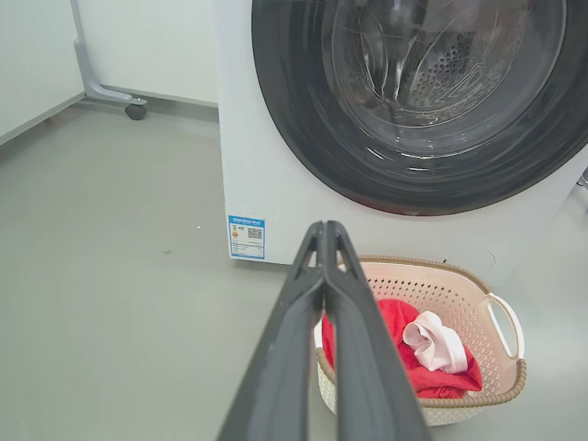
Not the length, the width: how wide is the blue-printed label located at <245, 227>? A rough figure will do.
7 cm
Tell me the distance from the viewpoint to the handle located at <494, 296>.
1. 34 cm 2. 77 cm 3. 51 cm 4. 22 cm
3
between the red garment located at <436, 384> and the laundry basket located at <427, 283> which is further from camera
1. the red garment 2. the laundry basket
2
